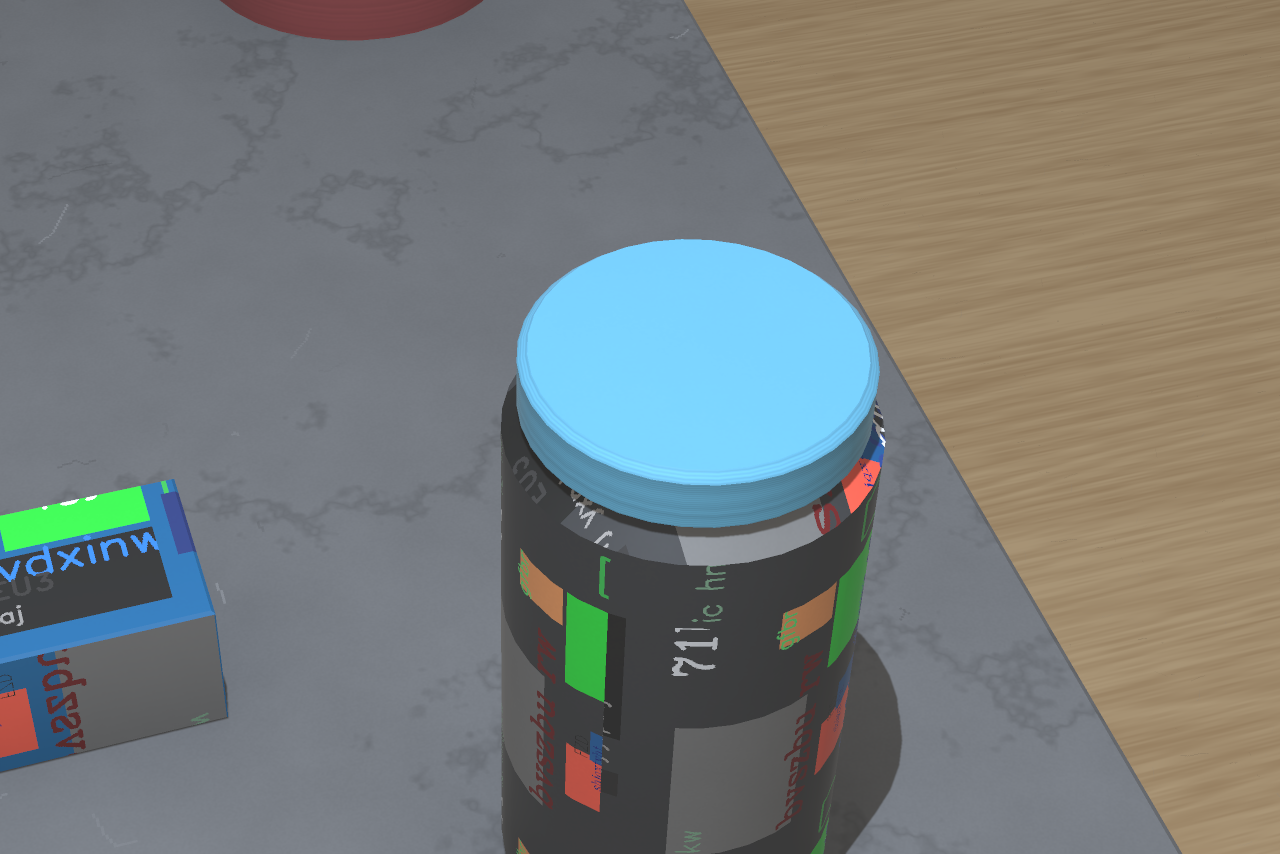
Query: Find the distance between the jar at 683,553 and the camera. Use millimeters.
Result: about 448 millimeters
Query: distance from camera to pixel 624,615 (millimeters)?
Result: about 461 millimeters
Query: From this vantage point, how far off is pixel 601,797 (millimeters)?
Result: about 502 millimeters
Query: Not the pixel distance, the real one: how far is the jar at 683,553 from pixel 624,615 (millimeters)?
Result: about 21 millimeters
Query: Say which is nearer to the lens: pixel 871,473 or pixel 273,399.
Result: pixel 871,473
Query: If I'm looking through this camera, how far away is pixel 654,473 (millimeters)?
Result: about 438 millimeters
